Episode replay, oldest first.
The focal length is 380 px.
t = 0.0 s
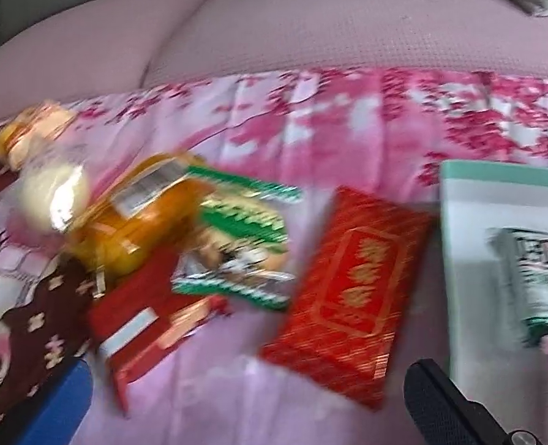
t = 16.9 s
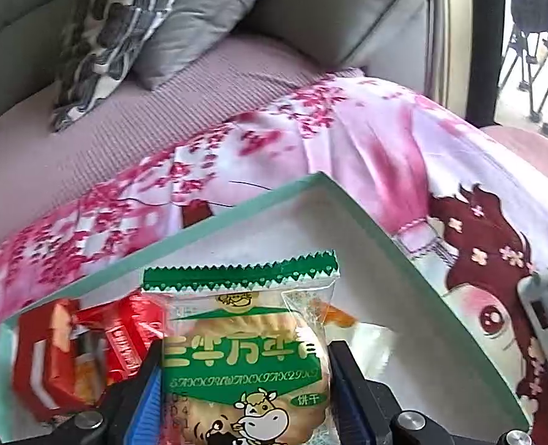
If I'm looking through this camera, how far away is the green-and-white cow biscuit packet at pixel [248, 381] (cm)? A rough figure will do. Around 10 cm.
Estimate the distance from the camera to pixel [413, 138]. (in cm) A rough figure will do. The depth is 34 cm.
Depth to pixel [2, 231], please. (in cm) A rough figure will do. About 38 cm.
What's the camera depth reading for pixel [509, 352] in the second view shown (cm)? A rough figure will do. Somewhere near 19 cm.
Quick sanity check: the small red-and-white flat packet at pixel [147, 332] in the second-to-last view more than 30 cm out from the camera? No
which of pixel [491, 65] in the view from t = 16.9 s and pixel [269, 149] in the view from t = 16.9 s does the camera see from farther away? Pixel [491, 65] in the view from t = 16.9 s is deeper.
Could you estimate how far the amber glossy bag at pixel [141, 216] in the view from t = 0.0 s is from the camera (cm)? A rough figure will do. Maybe 20 cm.
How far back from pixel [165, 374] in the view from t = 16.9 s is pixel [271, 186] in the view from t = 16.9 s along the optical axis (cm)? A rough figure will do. Close to 23 cm.
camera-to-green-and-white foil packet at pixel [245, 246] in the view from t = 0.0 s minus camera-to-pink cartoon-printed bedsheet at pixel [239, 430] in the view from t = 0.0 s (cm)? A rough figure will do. Just about 3 cm.
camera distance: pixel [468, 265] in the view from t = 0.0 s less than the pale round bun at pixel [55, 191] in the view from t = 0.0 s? Yes
